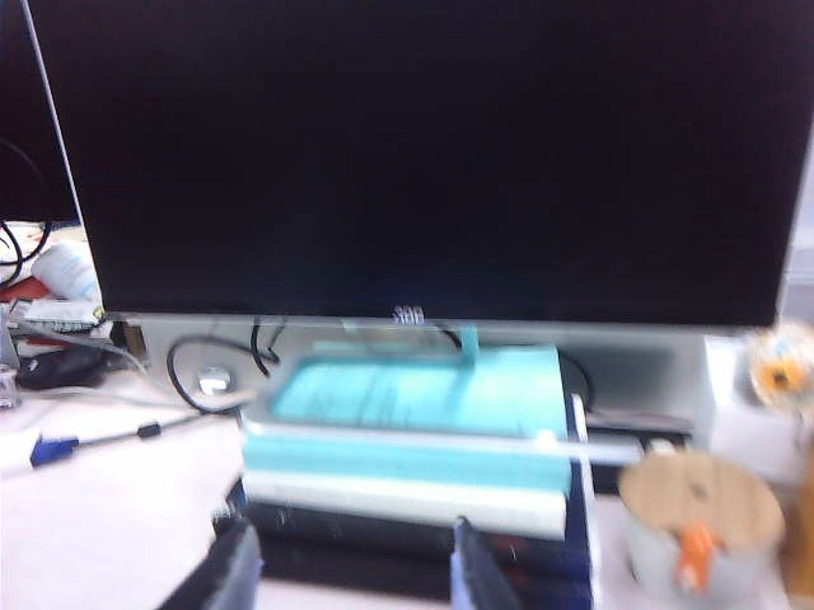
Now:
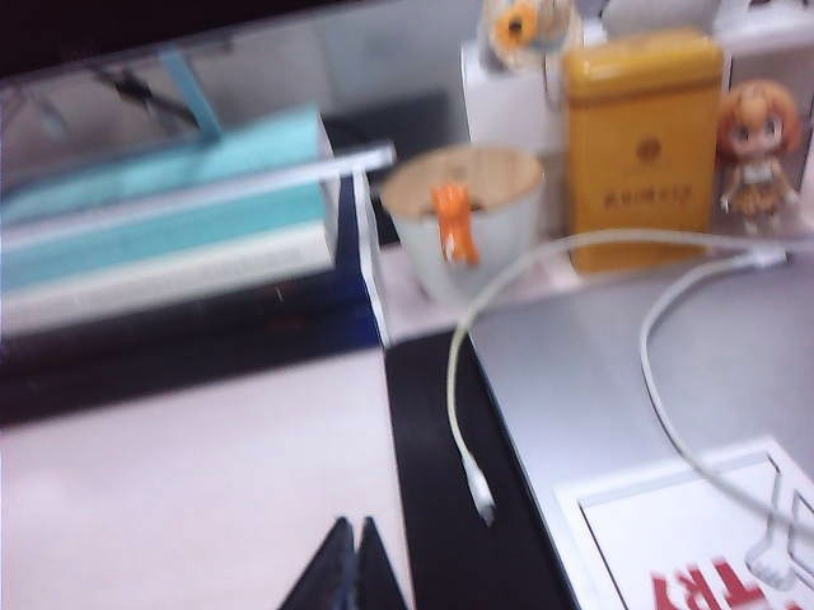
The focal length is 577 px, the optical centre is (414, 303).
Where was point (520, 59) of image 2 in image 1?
[779, 402]
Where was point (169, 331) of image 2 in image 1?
[412, 549]
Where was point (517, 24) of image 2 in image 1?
[782, 376]
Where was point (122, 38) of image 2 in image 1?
[443, 304]
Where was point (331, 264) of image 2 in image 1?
[561, 536]
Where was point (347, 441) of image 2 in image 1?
out of view
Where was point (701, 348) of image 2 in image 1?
out of view
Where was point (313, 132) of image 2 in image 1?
[559, 390]
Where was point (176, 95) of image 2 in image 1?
hidden
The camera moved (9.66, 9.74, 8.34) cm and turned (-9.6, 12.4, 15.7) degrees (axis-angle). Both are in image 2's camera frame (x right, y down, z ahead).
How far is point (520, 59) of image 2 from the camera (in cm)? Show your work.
Match in image 1: (779, 402)
Lens distortion: small
Without the rotation = (779, 402) rotated by (9.6, -12.4, -15.7) degrees = (623, 225)
Parallax in y = 225 − 59 = 166 px
Pixels from centre = 225 − 303 = -78 px
Depth = (focal length × move down − pixels from centre × move ahead) ÷ parallax = (577 × 9.74 − (-78) × 8.34) ÷ 166 = (5619.98 − (-650.52)) ÷ 166 = 6270.5 ÷ 166 = 37.8 cm
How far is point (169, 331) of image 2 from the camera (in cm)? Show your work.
Match in image 1: (412, 549)
Lens distortion: small
Without the rotation = (412, 549) rotated by (9.6, -12.4, -15.7) degrees = (342, 453)
Parallax in x = 342 − 169 = 173 px
Pixels from centre = 342 − 414 = -72 px
Depth = (focal length × move right − pixels from centre × move ahead) ÷ parallax = (577 × 9.66 − (-72) × 8.34) ÷ 173 = (5573.82 − (-600.48)) ÷ 173 = 6174.3 ÷ 173 = 35.7 cm
